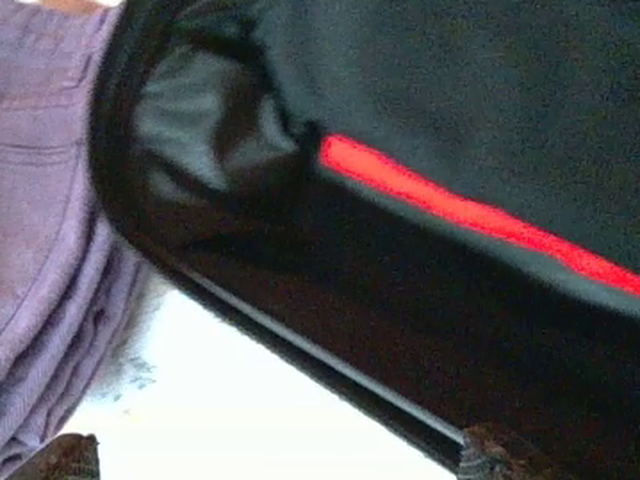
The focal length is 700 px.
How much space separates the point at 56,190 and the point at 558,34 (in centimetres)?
24.3

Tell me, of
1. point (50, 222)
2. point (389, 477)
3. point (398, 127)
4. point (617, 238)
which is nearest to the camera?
point (617, 238)

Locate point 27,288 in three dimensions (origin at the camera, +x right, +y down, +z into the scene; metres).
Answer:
(-0.138, 0.023, 0.319)

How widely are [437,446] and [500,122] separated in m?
0.11

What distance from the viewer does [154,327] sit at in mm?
352

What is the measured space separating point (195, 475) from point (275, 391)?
0.06 m

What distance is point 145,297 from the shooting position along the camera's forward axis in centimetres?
35.9

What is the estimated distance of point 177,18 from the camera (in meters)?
0.27

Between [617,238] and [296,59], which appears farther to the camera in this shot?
[296,59]

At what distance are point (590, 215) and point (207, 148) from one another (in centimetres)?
14.4

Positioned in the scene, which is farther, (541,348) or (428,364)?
(541,348)

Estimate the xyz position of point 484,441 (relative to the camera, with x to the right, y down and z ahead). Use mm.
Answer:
(20, 25, 87)

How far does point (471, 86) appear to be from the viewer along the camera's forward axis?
9.74 inches

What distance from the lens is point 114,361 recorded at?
0.36 meters

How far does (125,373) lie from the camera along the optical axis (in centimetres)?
35.2

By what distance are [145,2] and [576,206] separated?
0.557ft

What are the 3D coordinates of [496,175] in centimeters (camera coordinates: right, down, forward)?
(5.9, -2.2, 24.0)

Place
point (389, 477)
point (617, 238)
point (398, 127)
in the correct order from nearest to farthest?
point (617, 238) < point (398, 127) < point (389, 477)

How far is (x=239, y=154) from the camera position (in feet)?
0.93

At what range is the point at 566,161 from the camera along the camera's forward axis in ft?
0.76

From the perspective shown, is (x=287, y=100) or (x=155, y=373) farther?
(x=155, y=373)

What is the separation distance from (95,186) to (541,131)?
0.16 m

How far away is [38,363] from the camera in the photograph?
0.990 ft
